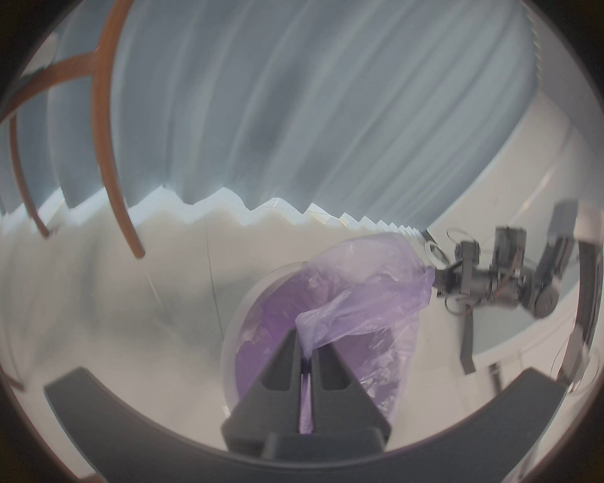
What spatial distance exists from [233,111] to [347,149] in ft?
1.117

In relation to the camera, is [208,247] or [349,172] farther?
[349,172]

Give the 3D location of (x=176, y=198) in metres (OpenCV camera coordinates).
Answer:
(-0.390, -0.137, 0.425)

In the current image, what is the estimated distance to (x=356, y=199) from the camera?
739 millimetres

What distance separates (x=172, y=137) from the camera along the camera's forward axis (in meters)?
0.280

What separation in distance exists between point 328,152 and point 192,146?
0.382m

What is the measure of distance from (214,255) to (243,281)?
3.98 inches

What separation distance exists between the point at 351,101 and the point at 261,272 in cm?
54.6

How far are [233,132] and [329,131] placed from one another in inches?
10.84

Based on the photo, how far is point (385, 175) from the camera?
0.656 m

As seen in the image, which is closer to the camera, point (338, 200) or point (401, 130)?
point (401, 130)

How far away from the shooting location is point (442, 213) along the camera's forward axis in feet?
4.567

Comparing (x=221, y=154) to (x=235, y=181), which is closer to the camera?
(x=221, y=154)

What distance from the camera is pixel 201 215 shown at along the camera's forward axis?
17.31 inches

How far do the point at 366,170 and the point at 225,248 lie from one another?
0.575 metres

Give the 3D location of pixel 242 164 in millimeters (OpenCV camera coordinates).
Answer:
(-167, -219, 417)

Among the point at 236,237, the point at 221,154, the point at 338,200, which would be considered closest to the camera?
the point at 221,154

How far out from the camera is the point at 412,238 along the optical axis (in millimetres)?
1348

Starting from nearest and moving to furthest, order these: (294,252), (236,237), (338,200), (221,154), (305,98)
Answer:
1. (305,98)
2. (221,154)
3. (236,237)
4. (294,252)
5. (338,200)

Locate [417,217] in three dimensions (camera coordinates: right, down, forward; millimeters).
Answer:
(966, -206, 1181)

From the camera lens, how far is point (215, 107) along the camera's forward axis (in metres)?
0.238

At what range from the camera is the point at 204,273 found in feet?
1.145

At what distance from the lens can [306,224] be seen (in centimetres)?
66.7
